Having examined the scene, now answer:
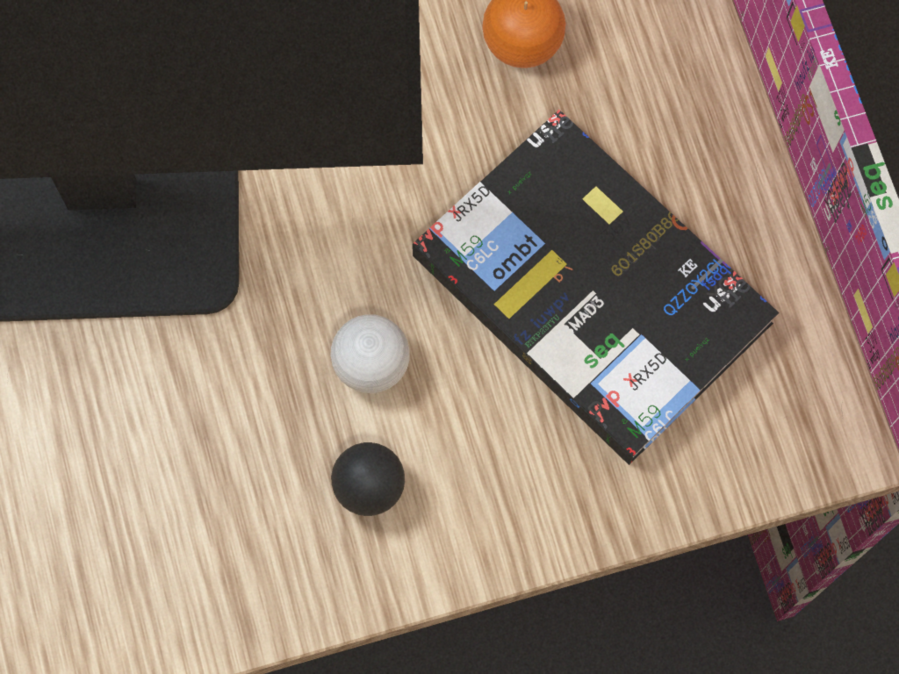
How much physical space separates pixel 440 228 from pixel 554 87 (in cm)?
16.9

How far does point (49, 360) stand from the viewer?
1.52 metres

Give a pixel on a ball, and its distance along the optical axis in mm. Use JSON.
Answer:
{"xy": [370, 354], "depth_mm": 1461}

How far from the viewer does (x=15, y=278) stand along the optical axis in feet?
5.03

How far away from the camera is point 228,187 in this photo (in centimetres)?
155.5

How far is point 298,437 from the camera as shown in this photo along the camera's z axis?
1.50 metres

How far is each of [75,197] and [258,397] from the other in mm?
217

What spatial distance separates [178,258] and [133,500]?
0.20 meters

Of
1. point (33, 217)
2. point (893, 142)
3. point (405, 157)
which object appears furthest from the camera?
point (893, 142)

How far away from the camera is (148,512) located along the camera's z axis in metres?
1.49

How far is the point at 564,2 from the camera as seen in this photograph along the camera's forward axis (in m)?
1.62

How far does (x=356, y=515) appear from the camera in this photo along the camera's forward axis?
148.6 centimetres

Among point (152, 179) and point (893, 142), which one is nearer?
point (152, 179)

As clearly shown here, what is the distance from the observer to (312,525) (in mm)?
1483

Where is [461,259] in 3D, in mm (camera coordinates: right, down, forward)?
(9, -62, 1518)

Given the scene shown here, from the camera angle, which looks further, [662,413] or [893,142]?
[893,142]

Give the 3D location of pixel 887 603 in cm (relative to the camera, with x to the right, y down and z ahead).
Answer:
(48.6, 29.6, 211.9)

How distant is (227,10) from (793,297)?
56.3cm
